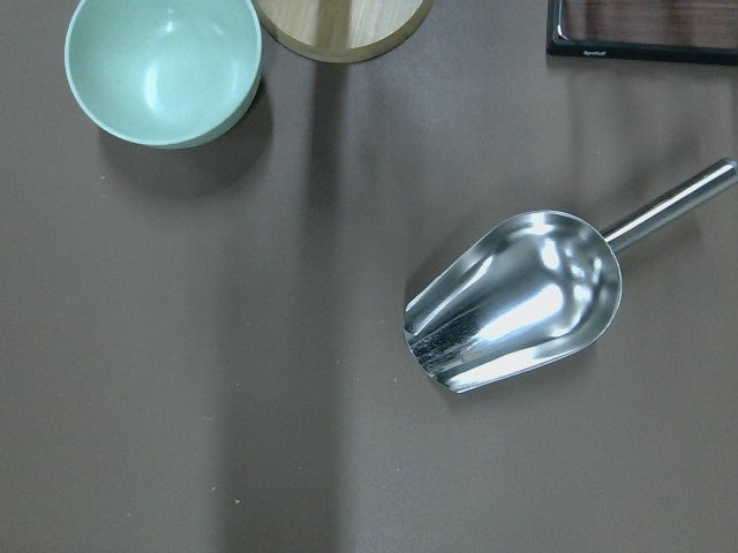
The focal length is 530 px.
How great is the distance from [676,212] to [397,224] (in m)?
0.18

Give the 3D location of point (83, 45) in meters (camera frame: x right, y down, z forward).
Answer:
(-0.199, -0.159, 0.369)

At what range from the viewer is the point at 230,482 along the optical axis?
38.5 cm

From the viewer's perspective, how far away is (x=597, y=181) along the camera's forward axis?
1.291 ft

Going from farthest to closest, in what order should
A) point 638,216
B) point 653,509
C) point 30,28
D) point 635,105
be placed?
point 30,28
point 635,105
point 653,509
point 638,216

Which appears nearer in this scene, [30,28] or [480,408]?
[480,408]

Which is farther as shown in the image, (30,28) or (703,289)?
(30,28)

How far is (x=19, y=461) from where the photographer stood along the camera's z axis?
0.39m

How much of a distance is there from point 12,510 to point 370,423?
0.27 meters

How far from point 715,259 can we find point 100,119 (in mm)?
443

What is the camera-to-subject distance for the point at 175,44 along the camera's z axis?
40.8 centimetres

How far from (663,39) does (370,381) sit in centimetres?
33.3

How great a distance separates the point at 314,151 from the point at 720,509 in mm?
387

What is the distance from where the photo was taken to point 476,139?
0.40 metres

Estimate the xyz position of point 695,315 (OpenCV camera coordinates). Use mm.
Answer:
(234, 29, 382)

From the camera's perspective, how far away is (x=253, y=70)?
35.4 centimetres

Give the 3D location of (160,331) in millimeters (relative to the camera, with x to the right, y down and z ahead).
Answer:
(-156, 42, 396)

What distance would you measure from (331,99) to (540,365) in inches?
9.76

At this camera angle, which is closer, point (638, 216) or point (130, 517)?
point (638, 216)

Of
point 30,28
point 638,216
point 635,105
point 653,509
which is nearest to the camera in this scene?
point 638,216

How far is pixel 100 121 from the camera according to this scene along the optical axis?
357 mm

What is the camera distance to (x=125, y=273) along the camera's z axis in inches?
15.80

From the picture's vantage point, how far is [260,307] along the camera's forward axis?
39.5cm
